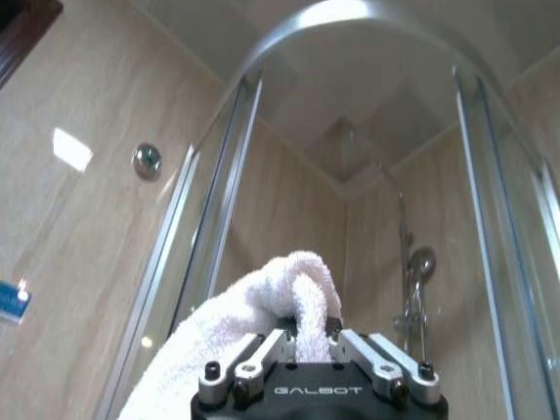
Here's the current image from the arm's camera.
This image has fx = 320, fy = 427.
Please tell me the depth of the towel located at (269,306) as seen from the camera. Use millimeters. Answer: 213 millimeters from the camera.
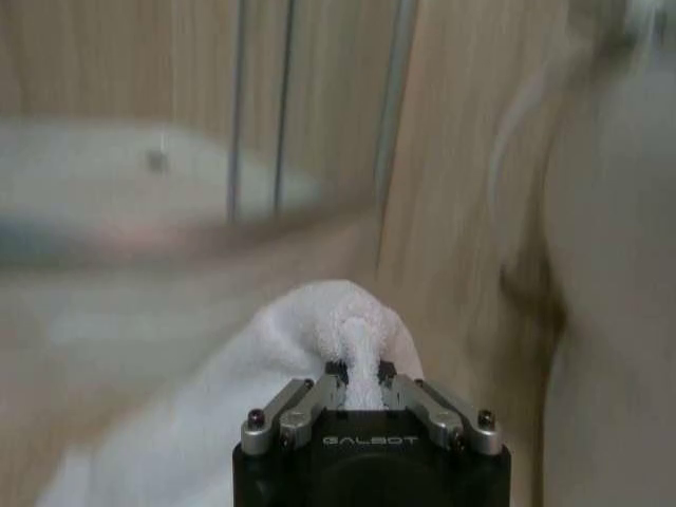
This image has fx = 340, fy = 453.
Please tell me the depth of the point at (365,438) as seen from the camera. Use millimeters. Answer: 130 millimeters from the camera.
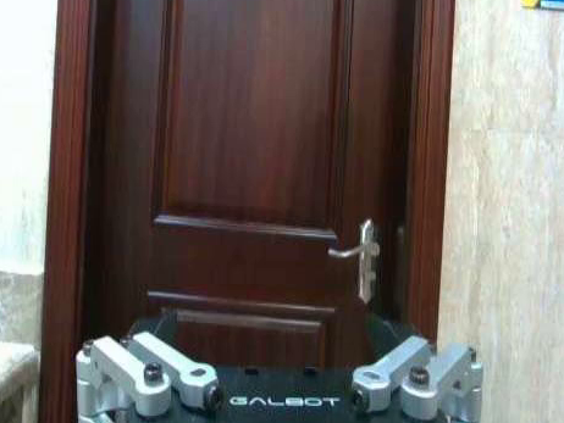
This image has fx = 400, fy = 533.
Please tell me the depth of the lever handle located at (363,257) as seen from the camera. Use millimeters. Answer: 902 millimeters from the camera.
